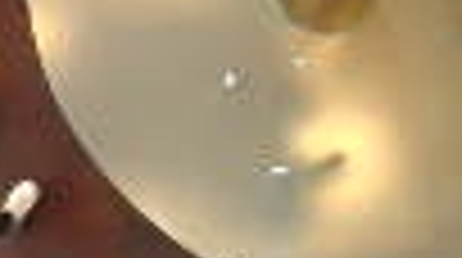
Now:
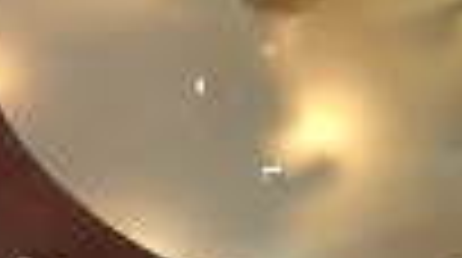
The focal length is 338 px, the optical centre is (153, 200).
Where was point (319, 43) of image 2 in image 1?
[347, 66]
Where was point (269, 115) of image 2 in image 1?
[289, 121]
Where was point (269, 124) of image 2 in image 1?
[288, 129]
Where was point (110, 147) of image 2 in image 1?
[137, 120]
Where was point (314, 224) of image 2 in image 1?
[309, 231]
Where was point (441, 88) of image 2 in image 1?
[454, 131]
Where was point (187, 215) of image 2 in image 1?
[194, 197]
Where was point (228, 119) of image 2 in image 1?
[250, 117]
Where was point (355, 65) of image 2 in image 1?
[378, 93]
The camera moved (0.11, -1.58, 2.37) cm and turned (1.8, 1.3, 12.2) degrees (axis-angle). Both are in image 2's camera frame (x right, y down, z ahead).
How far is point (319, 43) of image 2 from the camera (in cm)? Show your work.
In image 1: (347, 66)
Lens distortion: too large to triangulate
Estimated depth ≈ 28.6 cm
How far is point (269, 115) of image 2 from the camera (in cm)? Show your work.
In image 1: (289, 121)
Lens distortion: too large to triangulate
Estimated depth ≈ 31.3 cm
